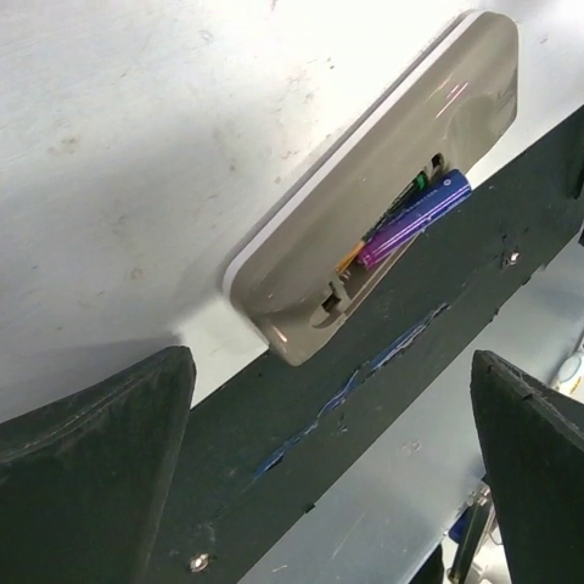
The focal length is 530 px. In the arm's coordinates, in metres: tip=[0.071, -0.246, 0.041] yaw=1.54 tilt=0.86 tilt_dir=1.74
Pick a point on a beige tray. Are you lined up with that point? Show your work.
Beige tray: at (371, 158)
Where the gripper would land if lowered straight down: (295, 334)
Offset right in the image ≈ 0.038 m
Offset up in the image ≈ 0.040 m
Image right, in the arm's axes = (cos(yaw), sin(yaw)) = (cos(1.54), sin(1.54)) = (0.031, 1.000)
Image up, in the arm's axes = (-sin(yaw), cos(yaw)) = (-1.000, 0.031)
Move = offset right × image right + offset up × image up = 0.038 × (0.031, 1.000) + 0.040 × (-1.000, 0.031) = (-0.039, 0.039) m
Target = tip + move = (0.071, -0.246) + (-0.039, 0.039) = (0.032, -0.207) m
Length of the move = √((-0.039)² + 0.039²) = 0.055 m
Lined up (within 0.02 m)? 0.055 ≥ 0.02, so no
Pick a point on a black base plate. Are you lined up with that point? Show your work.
Black base plate: at (347, 365)
Where the gripper would land if lowered straight down: (295, 334)
Offset right in the image ≈ 0.045 m
Offset up in the image ≈ -0.069 m
Image right, in the arm's axes = (cos(yaw), sin(yaw)) = (cos(1.54), sin(1.54)) = (0.031, 1.000)
Image up, in the arm's axes = (-sin(yaw), cos(yaw)) = (-1.000, 0.031)
Move = offset right × image right + offset up × image up = 0.045 × (0.031, 1.000) + (-0.069) × (-1.000, 0.031) = (0.070, 0.043) m
Target = tip + move = (0.071, -0.246) + (0.070, 0.043) = (0.141, -0.203) m
Length of the move = √(0.070² + 0.043²) = 0.082 m
Lined up (within 0.02 m)? 0.082 ≥ 0.02, so no
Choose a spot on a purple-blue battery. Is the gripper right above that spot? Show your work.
Purple-blue battery: at (417, 215)
Where the gripper would land if lowered straight down: (295, 334)
Offset right in the image ≈ 0.051 m
Offset up in the image ≈ 0.019 m
Image right, in the arm's axes = (cos(yaw), sin(yaw)) = (cos(1.54), sin(1.54)) = (0.031, 1.000)
Image up, in the arm's axes = (-sin(yaw), cos(yaw)) = (-1.000, 0.031)
Move = offset right × image right + offset up × image up = 0.051 × (0.031, 1.000) + 0.019 × (-1.000, 0.031) = (-0.017, 0.052) m
Target = tip + move = (0.071, -0.246) + (-0.017, 0.052) = (0.054, -0.194) m
Length of the move = √((-0.017)² + 0.052²) = 0.055 m
Lined up (within 0.02 m)? 0.055 ≥ 0.02, so no
